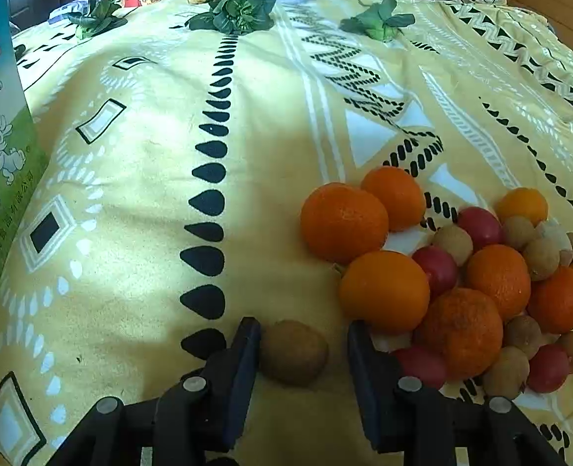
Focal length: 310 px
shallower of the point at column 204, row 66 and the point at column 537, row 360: the point at column 537, row 360
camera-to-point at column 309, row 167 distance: 172 mm
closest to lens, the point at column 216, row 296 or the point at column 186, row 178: the point at column 216, row 296
